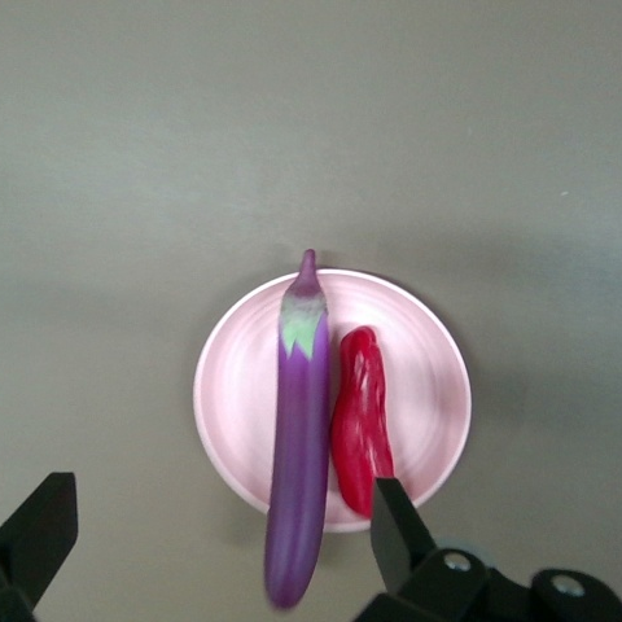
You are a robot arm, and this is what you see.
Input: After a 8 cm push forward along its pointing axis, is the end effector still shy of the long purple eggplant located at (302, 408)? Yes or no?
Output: yes
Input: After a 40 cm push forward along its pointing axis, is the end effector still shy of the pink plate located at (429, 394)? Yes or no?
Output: no
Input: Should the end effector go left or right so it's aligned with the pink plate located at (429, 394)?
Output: Right for the pink plate located at (429, 394).
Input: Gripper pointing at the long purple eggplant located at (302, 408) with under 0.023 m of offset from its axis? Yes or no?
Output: no
